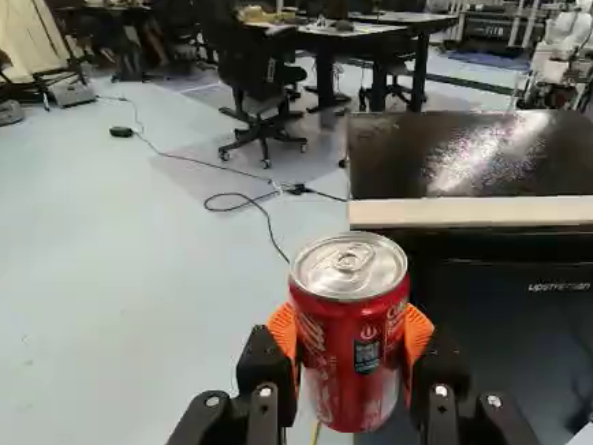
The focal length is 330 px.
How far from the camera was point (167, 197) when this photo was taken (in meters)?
2.13

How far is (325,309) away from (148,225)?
1.91 metres

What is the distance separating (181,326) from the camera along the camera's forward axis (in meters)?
1.27

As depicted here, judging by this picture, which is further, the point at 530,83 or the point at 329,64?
the point at 329,64

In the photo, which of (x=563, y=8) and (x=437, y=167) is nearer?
(x=437, y=167)

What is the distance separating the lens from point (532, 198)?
36.3 centimetres

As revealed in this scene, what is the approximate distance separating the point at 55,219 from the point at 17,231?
0.578 feet

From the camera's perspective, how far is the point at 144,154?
2.71m

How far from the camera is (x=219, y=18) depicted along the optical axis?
1906 millimetres

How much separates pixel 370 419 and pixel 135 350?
4.087 feet

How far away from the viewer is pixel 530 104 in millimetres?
2634

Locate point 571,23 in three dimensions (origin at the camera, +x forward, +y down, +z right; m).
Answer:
(2.147, -1.417, 1.936)

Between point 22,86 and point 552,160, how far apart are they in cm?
496.1

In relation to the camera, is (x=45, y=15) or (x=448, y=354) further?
(x=45, y=15)

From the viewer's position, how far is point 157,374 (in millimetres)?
1113

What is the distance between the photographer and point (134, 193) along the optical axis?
221.2 cm

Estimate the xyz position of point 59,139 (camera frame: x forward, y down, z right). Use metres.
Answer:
(3.126, -0.658, -1.921)

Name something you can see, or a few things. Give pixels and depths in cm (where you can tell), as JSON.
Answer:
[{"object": "fridge", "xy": [545, 328]}, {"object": "upright red can", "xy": [350, 377], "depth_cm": 15.2}]
